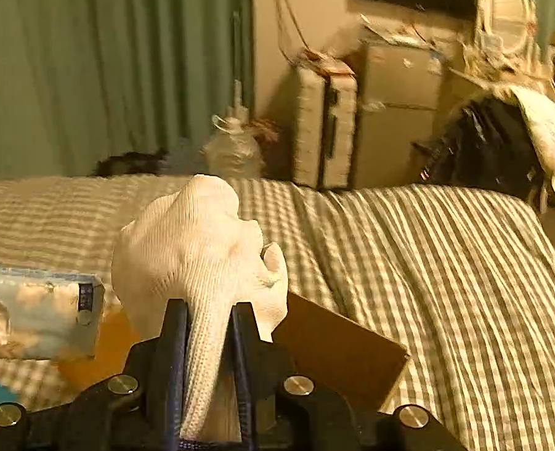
- How far away does the point at column 416, row 51 sit from the point where this was shot?
- 5.3 ft
- Work out how far the glove @ column 203, row 256 is from the point at column 191, row 109.
- 7.1 ft
- What is the depth value of the glove @ column 203, row 256?
- 0.4 ft
- Can you tell how far the point at column 56, row 402 is from the camera?
- 1.0 ft
